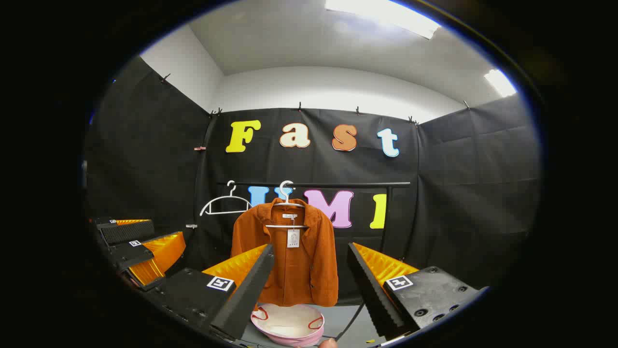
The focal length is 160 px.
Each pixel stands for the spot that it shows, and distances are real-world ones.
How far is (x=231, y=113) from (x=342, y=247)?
5.094 feet

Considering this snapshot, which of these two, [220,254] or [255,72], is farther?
[255,72]

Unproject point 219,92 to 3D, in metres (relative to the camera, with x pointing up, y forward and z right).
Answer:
(1.328, 1.508, -1.241)

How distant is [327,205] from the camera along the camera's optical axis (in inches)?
40.99

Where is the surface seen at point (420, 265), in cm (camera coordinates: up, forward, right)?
(-79.8, 80.4, 88.7)

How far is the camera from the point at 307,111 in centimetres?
119.7

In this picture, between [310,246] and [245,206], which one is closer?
[310,246]

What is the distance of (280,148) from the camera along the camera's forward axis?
1.12 m

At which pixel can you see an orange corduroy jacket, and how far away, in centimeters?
(289, 266), 57.4 centimeters

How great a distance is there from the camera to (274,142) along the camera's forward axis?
3.689 feet

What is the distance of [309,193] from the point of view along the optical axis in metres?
1.05

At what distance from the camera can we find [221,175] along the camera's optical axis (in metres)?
1.06

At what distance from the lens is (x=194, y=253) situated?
852 mm

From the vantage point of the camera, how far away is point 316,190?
41.66 inches

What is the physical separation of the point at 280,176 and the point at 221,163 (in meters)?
0.50

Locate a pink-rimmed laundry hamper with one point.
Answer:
(282, 333)

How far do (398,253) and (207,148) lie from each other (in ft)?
6.13

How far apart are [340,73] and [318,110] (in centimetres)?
115.9
